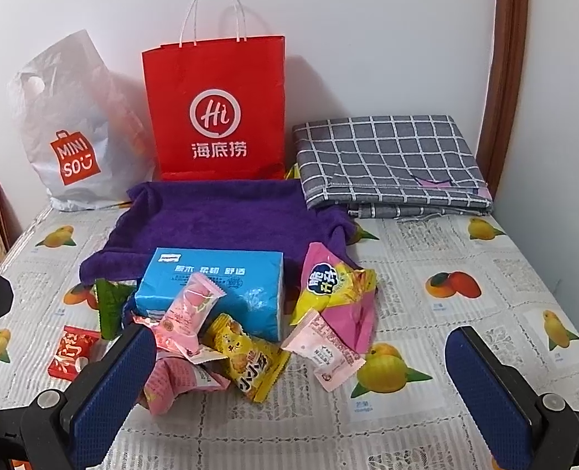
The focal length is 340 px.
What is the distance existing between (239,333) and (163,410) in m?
0.102

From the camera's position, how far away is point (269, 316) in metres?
0.334

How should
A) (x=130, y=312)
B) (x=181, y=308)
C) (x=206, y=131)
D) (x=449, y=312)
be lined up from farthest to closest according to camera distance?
(x=206, y=131)
(x=449, y=312)
(x=130, y=312)
(x=181, y=308)

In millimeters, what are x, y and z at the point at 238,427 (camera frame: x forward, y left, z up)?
(272, 47, -175)

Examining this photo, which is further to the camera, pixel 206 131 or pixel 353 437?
pixel 206 131

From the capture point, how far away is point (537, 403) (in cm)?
5.9

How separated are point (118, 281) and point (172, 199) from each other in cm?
19.8

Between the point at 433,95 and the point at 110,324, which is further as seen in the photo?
the point at 433,95

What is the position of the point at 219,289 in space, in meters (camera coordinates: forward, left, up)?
(0.308, 0.065, -0.050)

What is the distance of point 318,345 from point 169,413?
16.3 centimetres

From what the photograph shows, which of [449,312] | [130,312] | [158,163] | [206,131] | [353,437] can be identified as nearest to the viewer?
[353,437]

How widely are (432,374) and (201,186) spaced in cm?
46.4

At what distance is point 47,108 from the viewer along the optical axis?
430mm

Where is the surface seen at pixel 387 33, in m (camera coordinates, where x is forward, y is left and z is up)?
(0.566, -0.189, 0.396)

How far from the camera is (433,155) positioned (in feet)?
1.991

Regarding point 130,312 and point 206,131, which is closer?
point 130,312

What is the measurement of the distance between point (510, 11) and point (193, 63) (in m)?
0.642

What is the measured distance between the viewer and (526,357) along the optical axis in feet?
1.004

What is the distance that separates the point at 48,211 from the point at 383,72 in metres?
0.745

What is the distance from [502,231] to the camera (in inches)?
20.44

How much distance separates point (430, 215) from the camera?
541 millimetres

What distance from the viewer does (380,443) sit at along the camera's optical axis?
25.6 cm

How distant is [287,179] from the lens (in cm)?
57.9
